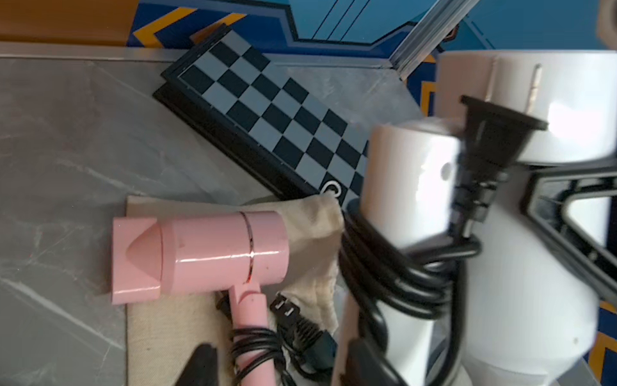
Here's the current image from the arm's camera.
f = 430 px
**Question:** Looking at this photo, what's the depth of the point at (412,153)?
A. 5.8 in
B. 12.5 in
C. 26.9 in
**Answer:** A. 5.8 in

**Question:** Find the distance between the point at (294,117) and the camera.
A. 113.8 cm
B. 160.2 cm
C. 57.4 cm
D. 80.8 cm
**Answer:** C. 57.4 cm

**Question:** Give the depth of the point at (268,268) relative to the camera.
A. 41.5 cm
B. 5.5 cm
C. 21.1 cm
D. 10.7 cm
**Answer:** A. 41.5 cm

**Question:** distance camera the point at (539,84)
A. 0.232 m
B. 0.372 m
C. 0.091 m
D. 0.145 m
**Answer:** D. 0.145 m

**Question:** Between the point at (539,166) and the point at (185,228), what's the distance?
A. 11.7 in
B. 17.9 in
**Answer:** A. 11.7 in

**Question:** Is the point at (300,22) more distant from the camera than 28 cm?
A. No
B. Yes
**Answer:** B. Yes

